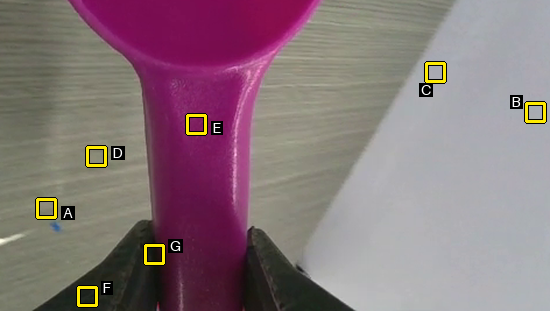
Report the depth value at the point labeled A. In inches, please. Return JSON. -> {"estimate_in": 7.9}
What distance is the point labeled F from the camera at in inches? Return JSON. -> {"estimate_in": 3.4}
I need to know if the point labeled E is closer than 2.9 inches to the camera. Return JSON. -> {"estimate": false}
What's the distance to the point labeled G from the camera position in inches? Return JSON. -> {"estimate_in": 4.7}
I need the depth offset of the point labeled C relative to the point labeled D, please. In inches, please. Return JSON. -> {"estimate_in": 7.0}
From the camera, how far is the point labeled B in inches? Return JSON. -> {"estimate_in": 13.9}
